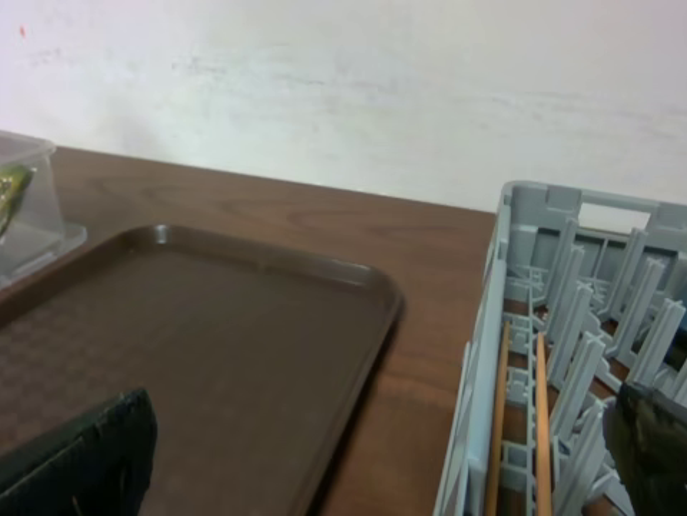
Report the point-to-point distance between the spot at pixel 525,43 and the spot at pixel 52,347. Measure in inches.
20.8 in.
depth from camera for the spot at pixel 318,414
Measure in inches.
12.1 in.
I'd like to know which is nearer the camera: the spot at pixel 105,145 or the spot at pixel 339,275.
The spot at pixel 339,275.
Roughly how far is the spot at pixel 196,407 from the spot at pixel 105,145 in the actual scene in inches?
22.4 in.
